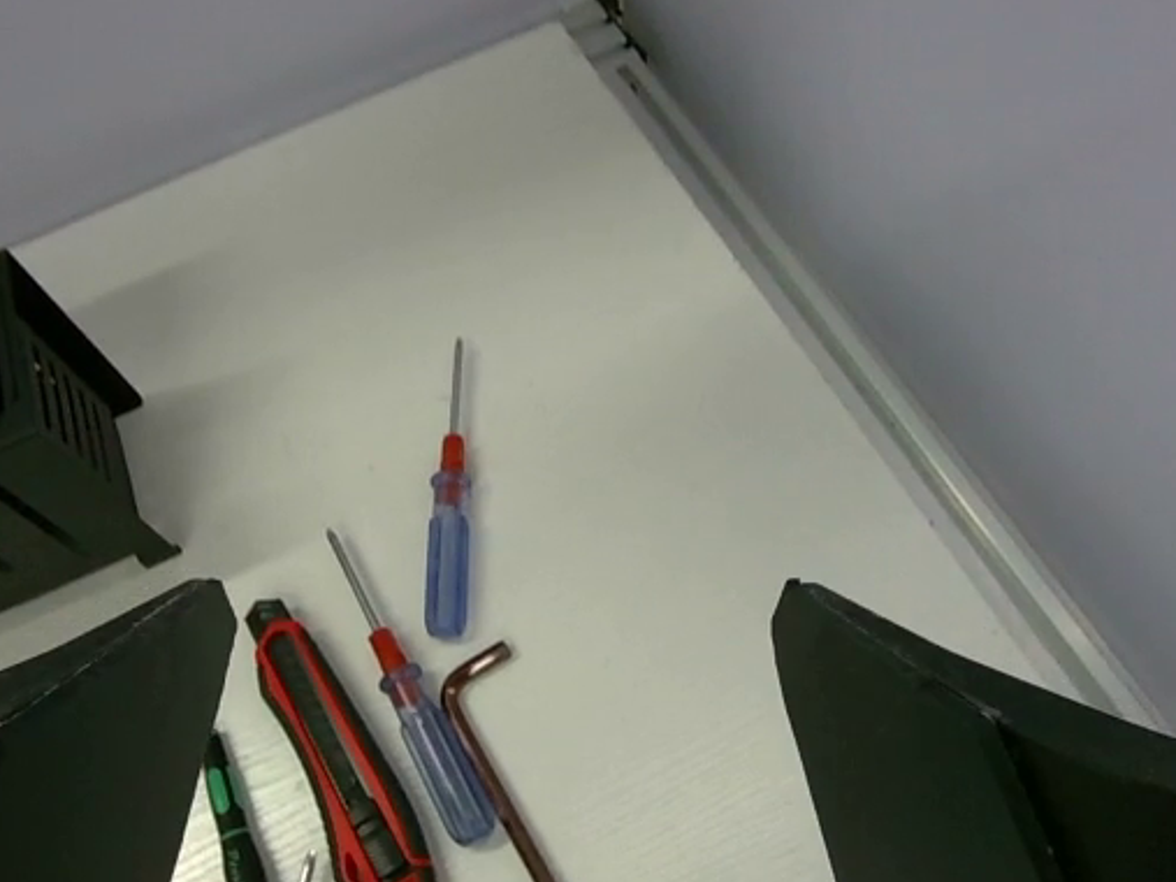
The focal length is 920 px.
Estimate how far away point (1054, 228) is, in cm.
35.0
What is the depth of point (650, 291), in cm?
49.8
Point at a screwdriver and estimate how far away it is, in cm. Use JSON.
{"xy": [444, 767], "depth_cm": 38.7}
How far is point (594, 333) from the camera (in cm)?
49.1
